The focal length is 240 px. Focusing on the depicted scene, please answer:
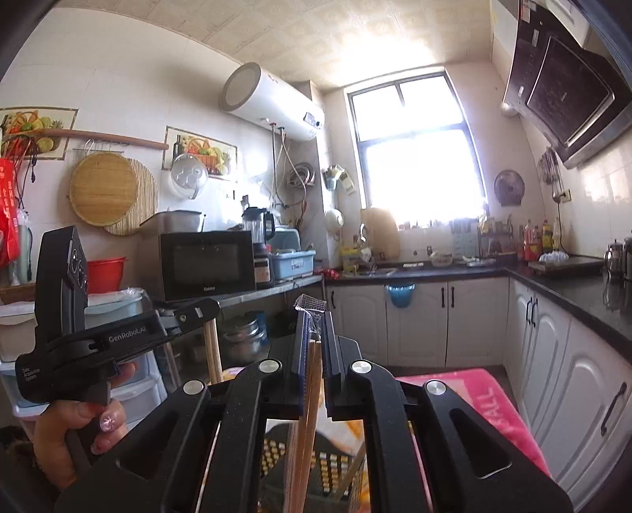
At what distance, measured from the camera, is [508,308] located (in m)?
1.08

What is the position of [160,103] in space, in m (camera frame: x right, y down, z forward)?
(-0.912, -0.929, 1.002)

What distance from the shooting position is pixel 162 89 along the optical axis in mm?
989

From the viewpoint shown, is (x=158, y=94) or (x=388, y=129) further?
(x=388, y=129)

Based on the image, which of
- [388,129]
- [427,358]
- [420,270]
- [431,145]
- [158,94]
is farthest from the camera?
[388,129]

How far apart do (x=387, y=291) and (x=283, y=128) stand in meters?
1.43

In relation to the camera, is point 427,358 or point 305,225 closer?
point 427,358

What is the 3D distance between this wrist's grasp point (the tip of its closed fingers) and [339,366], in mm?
47

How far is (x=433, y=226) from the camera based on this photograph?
182.5 centimetres

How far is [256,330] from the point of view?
43.80 inches

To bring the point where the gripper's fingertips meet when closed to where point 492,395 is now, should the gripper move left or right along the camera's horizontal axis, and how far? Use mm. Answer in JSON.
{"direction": "right", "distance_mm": 411}

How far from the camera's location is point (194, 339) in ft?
3.62

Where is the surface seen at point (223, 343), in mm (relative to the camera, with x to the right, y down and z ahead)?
(-431, 398, 1053)

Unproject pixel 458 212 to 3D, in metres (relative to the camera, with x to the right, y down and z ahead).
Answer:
(1.222, -0.397, 1.763)

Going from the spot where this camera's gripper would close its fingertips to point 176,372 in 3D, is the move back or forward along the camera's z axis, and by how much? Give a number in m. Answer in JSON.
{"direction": "forward", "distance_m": 0.591}

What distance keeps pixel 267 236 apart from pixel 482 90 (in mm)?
2316

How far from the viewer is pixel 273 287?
125.5 cm

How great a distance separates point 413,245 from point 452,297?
0.74 metres

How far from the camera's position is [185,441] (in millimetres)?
44

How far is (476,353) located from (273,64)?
2777 mm

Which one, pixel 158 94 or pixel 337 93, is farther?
pixel 337 93

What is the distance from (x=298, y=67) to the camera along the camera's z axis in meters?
1.75

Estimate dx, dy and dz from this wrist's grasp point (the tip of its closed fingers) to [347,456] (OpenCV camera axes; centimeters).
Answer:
(4.1, 20.6, 9.3)

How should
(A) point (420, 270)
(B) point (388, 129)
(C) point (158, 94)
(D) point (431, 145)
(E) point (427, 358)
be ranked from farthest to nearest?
(B) point (388, 129)
(D) point (431, 145)
(A) point (420, 270)
(E) point (427, 358)
(C) point (158, 94)

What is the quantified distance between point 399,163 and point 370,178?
31.8cm

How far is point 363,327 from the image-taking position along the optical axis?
159.4cm

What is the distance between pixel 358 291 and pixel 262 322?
26.48 inches
